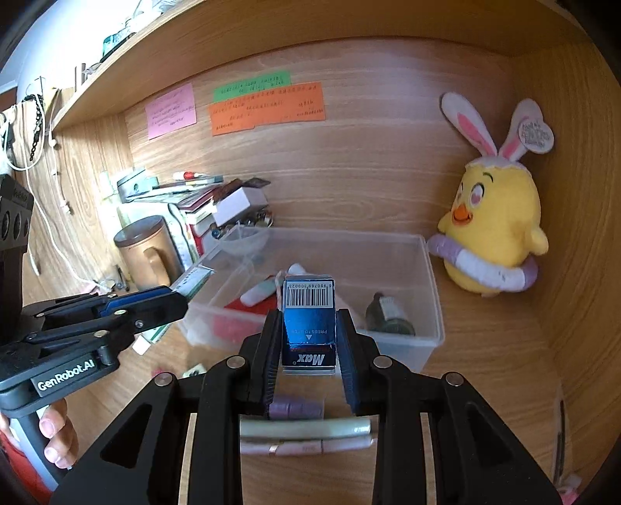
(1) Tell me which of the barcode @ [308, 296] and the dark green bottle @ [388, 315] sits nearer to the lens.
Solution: The barcode.
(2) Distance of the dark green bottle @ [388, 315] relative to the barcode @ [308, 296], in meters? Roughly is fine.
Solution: 0.11 meters.
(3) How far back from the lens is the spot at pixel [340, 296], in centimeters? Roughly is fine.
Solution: 30 centimeters.
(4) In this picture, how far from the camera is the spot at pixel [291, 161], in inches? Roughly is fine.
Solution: 15 inches.
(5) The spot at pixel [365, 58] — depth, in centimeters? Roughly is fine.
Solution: 25 centimeters.
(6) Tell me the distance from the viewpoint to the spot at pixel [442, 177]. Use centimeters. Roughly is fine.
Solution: 32 centimeters.
